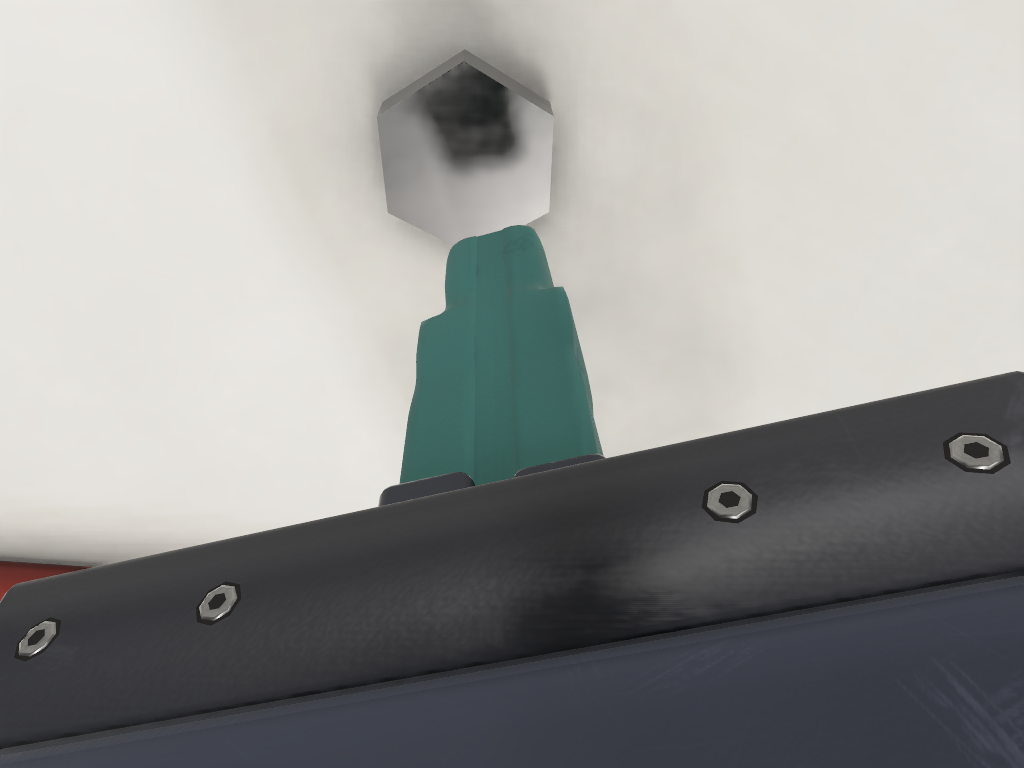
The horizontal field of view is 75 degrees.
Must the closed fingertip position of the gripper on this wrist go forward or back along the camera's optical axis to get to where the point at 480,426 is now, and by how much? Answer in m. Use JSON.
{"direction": "back", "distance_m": 0.054}

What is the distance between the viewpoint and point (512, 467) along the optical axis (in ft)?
0.290

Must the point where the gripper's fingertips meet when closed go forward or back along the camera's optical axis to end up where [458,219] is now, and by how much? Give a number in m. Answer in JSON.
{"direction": "forward", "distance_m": 0.029}

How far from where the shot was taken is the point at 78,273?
0.199 meters

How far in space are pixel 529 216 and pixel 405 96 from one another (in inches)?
1.71

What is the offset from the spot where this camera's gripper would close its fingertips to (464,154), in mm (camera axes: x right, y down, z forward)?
(-10, -33, 18)

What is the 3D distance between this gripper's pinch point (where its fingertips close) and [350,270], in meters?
0.070

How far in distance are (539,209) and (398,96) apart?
4.5cm

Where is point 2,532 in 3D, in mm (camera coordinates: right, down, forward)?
(-208, 61, 271)

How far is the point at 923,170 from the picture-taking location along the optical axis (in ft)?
0.618

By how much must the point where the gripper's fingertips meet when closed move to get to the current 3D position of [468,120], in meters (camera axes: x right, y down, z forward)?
(-0.008, -0.039, 0.013)

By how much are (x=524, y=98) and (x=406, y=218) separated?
44 millimetres

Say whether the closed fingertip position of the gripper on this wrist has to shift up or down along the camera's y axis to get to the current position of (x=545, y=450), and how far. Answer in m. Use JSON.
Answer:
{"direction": "down", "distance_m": 0.035}

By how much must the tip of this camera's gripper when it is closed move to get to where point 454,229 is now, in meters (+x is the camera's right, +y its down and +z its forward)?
(-0.013, -0.017, 0.031)

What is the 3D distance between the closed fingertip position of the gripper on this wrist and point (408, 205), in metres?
0.043

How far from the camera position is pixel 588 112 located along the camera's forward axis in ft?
0.574

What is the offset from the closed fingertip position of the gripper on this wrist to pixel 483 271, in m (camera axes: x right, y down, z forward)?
(-0.003, 0.003, -0.019)

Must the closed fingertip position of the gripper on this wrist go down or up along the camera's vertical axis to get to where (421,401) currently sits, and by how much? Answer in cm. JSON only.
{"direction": "down", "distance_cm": 2.8}

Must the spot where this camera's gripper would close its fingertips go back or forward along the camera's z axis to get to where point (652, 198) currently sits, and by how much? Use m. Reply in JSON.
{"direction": "forward", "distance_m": 0.040}

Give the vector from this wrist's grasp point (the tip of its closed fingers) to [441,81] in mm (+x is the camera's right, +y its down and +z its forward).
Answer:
(-15, -46, 7)
